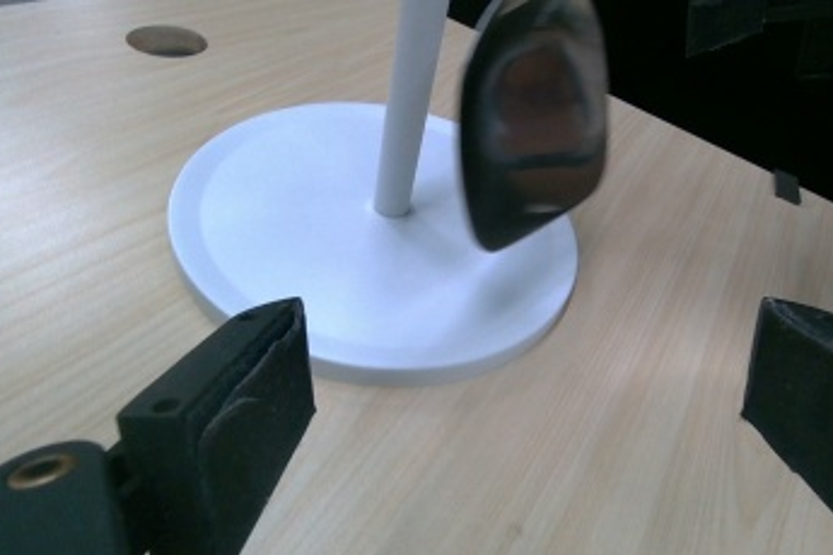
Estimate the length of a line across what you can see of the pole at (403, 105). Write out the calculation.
Actual size ≈ 1.8 cm
Opposite edges: (387, 103), (427, 110)
Apparent size = √((427 − 387)² + (110 − 103)²) = 41 px
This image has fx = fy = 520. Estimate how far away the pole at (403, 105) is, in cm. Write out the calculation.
Distance = focal length × actual size ÷ apparent size = 520 × 1.8 ÷ 41 = 22.8 cm
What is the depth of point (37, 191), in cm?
24.1
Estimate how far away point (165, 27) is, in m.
0.37
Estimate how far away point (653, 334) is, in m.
0.27
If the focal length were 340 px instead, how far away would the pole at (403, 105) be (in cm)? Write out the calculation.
Distance = focal length × actual size ÷ apparent size = 340 × 1.8 ÷ 41 = 14.9 cm
